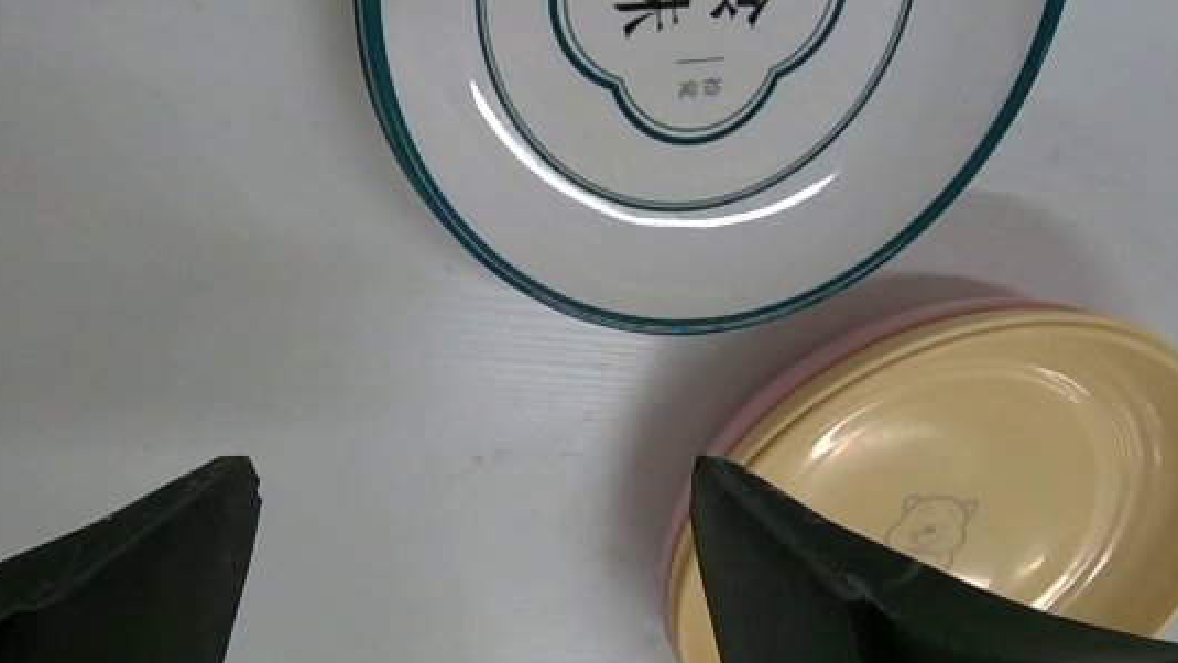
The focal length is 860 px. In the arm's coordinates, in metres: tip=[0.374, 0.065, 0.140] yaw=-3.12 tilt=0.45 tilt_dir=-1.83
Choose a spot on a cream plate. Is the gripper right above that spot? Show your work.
Cream plate: at (688, 75)
Where the gripper would land: (426, 251)
Offset right in the image ≈ 0.075 m
Offset up in the image ≈ 0.049 m
Image right, in the arm's axes = (cos(yaw), sin(yaw)) = (cos(-3.12), sin(-3.12)) = (-1.000, -0.022)
Image up, in the arm's axes = (-sin(yaw), cos(yaw)) = (0.022, -1.000)
Move = offset right · image right + offset up · image up = 0.075 · (-1.000, -0.022) + 0.049 · (0.022, -1.000) = (-0.074, -0.051) m
Goal = tip + move = (0.374, 0.065) + (-0.074, -0.051) = (0.300, 0.014) m
Distance to move = √((-0.074)² + (-0.051)²) = 0.090 m
Lined up (within 0.02 m)? 0.090 ≥ 0.02, so no
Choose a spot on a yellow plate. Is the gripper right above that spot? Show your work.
Yellow plate: at (1016, 450)
Where the gripper would land: (426, 251)
Offset right in the image ≈ 0.205 m
Offset up in the image ≈ -0.078 m
Image right, in the arm's axes = (cos(yaw), sin(yaw)) = (cos(-3.12), sin(-3.12)) = (-1.000, -0.022)
Image up, in the arm's axes = (-sin(yaw), cos(yaw)) = (0.022, -1.000)
Move = offset right · image right + offset up · image up = 0.205 · (-1.000, -0.022) + (-0.078) · (0.022, -1.000) = (-0.207, 0.073) m
Goal = tip + move = (0.374, 0.065) + (-0.207, 0.073) = (0.167, 0.138) m
Distance to move = √((-0.207)² + 0.073²) = 0.219 m
Lined up (within 0.02 m)? 0.219 ≥ 0.02, so no
